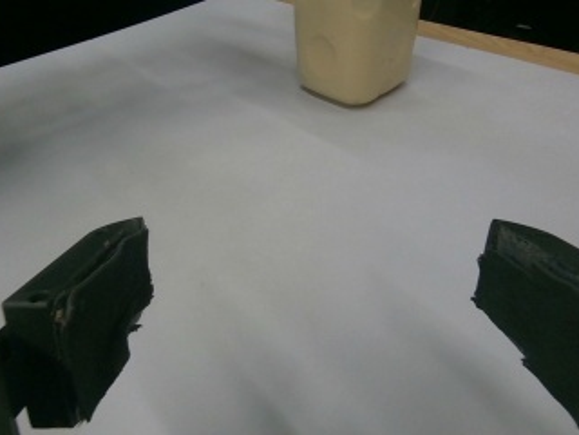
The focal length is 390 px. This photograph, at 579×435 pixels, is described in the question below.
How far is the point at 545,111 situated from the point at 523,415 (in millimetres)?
251

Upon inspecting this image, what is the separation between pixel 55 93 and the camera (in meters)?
0.40

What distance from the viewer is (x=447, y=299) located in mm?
199

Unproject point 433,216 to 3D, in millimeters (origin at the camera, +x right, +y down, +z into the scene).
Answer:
(87, -1, 241)

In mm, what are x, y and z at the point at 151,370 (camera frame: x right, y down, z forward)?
(-65, 72, 181)

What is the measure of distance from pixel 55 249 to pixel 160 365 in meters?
0.12

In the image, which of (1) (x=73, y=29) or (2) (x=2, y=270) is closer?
(2) (x=2, y=270)

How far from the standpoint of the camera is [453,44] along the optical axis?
41.9cm

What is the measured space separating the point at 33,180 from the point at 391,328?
28.0cm

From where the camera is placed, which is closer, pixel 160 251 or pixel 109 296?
pixel 109 296

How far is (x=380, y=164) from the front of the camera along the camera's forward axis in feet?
0.92

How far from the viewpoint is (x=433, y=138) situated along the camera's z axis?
0.30 m

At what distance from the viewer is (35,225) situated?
0.26 metres

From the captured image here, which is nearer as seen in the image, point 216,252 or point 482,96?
point 216,252

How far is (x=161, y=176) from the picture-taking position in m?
0.29

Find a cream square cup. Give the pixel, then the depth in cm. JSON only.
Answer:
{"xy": [355, 44], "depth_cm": 29.4}

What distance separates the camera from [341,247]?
0.23 m

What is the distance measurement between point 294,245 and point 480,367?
110mm
